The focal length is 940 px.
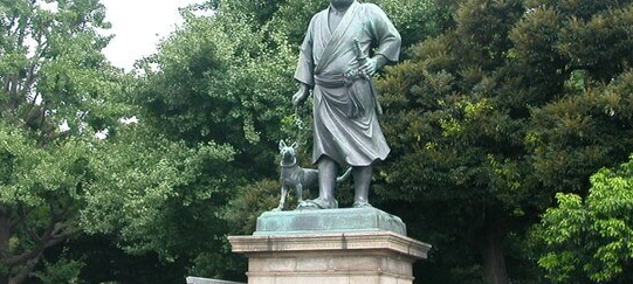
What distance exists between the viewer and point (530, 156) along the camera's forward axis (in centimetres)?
1355

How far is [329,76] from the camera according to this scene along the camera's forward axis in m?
8.51

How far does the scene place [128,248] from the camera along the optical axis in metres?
19.4

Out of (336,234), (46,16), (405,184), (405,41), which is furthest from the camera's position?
(46,16)

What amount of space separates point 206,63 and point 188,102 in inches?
35.2

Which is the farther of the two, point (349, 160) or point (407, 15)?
point (407, 15)

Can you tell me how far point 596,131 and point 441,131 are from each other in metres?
2.29

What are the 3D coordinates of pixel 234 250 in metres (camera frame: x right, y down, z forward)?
(-0.70, 0.93, 8.05)

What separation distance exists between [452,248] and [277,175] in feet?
11.4

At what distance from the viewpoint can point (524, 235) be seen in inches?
677

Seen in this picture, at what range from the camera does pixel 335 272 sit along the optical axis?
7.82m

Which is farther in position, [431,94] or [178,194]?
[178,194]

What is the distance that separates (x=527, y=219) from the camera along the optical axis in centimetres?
1606

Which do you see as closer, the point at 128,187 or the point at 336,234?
the point at 336,234

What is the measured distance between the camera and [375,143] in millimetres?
8462

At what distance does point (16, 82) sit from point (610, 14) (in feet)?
57.0

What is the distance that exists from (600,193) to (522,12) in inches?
159

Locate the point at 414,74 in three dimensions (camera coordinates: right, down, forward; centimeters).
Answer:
(155, -107, 1478)

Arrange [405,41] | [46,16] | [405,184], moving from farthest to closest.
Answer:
[46,16], [405,41], [405,184]

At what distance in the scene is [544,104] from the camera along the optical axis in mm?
14245

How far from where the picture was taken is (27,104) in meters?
25.3

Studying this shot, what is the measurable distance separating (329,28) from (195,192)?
906 cm

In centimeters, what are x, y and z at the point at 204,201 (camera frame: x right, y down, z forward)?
(-212, 113, 1775)
